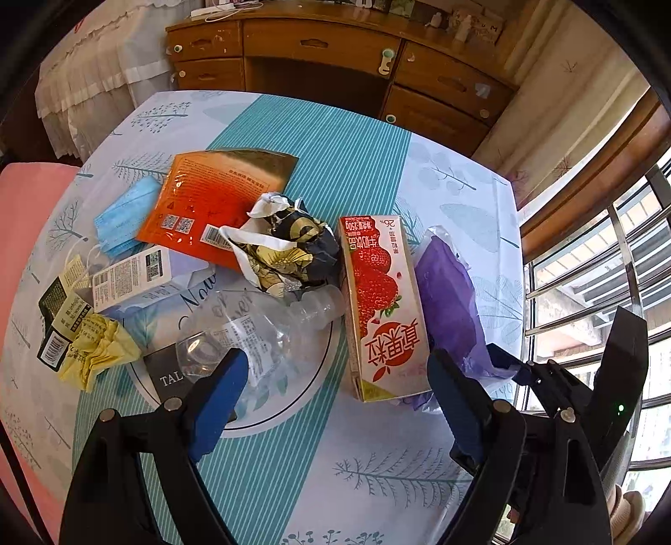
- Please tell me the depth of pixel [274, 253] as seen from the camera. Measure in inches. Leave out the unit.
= 5.8
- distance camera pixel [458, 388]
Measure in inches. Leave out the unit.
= 3.2
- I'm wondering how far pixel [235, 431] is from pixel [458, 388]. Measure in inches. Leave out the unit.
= 6.3
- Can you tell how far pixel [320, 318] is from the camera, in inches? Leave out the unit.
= 7.1
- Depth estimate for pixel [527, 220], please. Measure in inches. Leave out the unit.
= 21.7
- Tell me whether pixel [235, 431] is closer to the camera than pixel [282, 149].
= yes
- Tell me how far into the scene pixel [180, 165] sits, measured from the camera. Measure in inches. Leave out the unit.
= 7.2
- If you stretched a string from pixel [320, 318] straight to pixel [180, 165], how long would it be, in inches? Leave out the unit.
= 7.1
